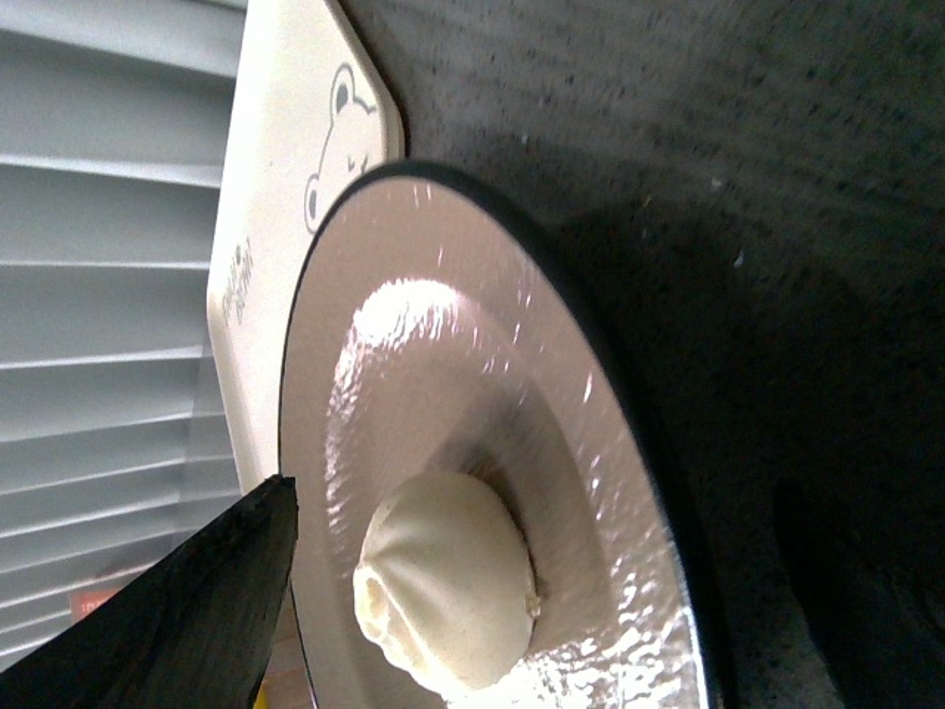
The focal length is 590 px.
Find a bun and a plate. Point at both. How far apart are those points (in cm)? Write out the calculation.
Bun: at (445, 598), depth ≈ 14.1 cm
Plate: at (430, 356), depth ≈ 18.8 cm
Gap across the image ≈ 5.9 cm
Depth gap = 18.8 - 14.1 = 4.7 cm
Distance = √(gap across the image² + depth gap²) = √(5.9² + 4.7²) = 7.5 cm
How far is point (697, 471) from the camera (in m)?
0.140
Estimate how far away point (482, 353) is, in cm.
16.4
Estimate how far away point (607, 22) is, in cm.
15.4
